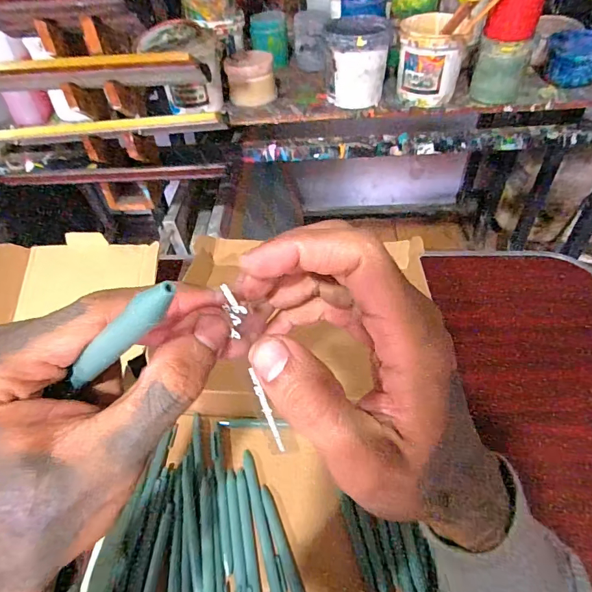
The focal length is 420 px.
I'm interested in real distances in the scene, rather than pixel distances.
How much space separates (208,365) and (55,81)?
0.607 meters

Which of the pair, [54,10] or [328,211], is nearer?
[54,10]

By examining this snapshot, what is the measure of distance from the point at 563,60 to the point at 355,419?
0.890m

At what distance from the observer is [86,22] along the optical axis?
1.694 ft

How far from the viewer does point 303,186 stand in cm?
147.4

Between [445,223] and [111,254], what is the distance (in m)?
1.196

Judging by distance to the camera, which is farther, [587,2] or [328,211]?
[328,211]

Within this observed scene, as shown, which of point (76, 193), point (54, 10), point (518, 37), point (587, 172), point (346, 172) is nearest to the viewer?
point (54, 10)

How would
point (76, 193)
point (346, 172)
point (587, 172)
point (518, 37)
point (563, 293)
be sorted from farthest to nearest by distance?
point (346, 172) → point (587, 172) → point (76, 193) → point (518, 37) → point (563, 293)

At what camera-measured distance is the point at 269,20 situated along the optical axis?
0.840 m

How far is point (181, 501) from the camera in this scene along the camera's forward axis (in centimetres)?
40.9

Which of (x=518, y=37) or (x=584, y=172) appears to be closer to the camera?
(x=518, y=37)

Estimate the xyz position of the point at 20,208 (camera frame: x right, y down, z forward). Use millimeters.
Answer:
(-534, -171, 805)

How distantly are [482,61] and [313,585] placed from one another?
80.3cm

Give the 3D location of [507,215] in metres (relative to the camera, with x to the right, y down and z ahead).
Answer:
(0.615, -0.235, 1.239)

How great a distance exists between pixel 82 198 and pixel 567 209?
3.874ft

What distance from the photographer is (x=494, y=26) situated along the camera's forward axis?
2.259ft

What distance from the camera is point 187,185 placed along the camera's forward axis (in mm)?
829

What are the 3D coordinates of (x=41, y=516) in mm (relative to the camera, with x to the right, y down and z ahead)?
(-85, 73, 139)

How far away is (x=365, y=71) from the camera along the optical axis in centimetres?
73.8

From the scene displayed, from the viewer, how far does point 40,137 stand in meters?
0.620

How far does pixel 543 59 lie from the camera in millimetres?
788

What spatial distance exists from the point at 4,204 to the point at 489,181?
1291 millimetres
